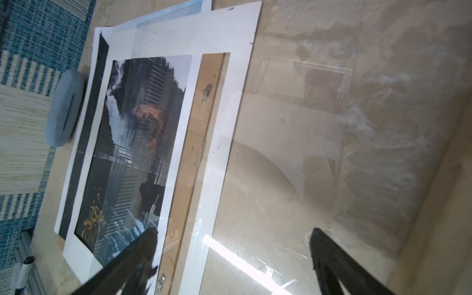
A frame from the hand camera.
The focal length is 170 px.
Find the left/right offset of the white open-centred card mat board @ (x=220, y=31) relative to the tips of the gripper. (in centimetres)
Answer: left by 1.2 cm
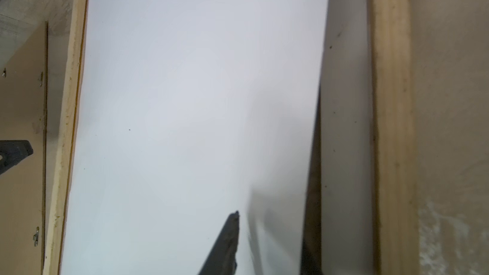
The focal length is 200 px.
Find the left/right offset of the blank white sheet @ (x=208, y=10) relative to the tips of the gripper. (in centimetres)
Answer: left by 3.5 cm
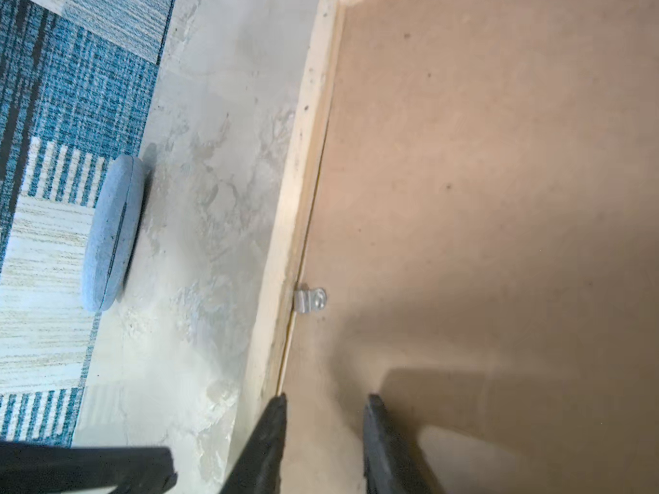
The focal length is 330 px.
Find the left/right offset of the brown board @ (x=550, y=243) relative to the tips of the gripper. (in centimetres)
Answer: right by 5.3 cm
